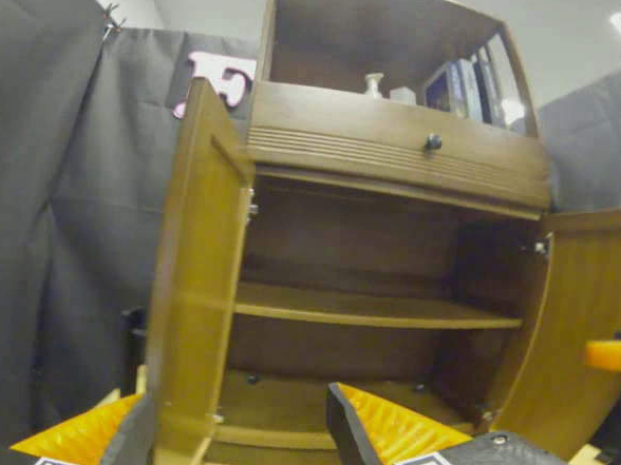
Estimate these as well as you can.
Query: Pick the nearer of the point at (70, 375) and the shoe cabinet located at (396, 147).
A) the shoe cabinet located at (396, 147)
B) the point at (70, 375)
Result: A
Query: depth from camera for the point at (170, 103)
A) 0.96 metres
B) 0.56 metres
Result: A
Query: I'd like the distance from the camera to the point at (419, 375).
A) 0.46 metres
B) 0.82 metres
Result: B
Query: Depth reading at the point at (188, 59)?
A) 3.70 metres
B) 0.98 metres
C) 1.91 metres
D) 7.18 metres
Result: B
